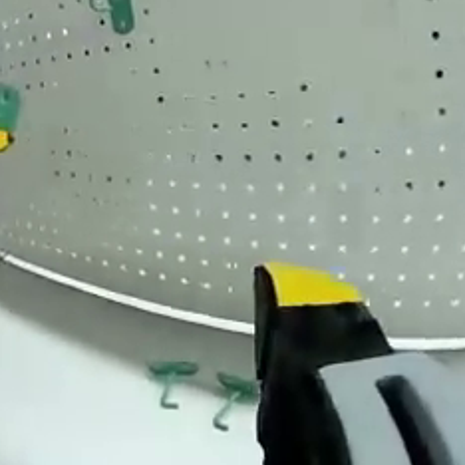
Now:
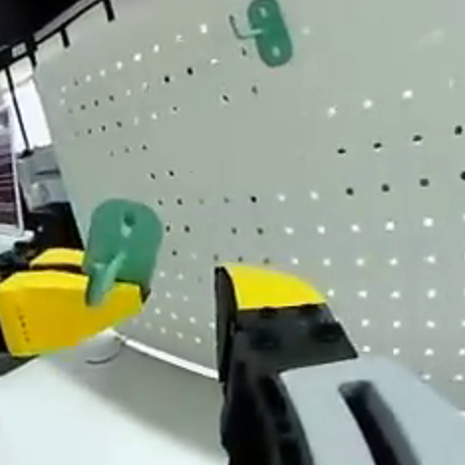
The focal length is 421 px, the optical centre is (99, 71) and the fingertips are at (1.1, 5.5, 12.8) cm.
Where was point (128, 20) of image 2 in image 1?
out of view
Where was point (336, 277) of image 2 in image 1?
[205, 225]
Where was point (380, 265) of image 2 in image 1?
[241, 219]
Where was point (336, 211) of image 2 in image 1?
[205, 172]
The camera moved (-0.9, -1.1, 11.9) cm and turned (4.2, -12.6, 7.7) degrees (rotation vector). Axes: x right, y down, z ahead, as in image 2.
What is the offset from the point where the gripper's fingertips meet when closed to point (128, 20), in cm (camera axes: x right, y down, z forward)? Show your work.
Match in image 1: out of view, so can't triangulate
Depth ≈ 36.0 cm
Right of the camera = (x - centre x) · depth / focal length = (128 - 99) · 36.0 / 421 = 2.5 cm
Down from the camera = (y - centre y) · depth / focal length = (20 - 71) · 36.0 / 421 = -4.4 cm
Offset = (right, down, depth) - fingertips = (2.5, -4.4, 36.0) - (1.1, 5.5, 12.8) = (1.4, -9.9, 23.2) cm
Would the fingertips close on that exact spot? no
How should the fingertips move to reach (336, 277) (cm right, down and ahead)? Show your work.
Match in image 1: (205, 225)
Lens distortion: too large to triangulate
Depth ≈ 22.9 cm
Right of the camera ≈ 16.2 cm
Down from the camera ≈ 14.0 cm
Offset = (right, down, depth) - fingertips = (16.2, 14.0, 22.9) - (1.1, 5.5, 12.8) = (15.1, 8.5, 10.1) cm
Would the fingertips close on that exact spot? no
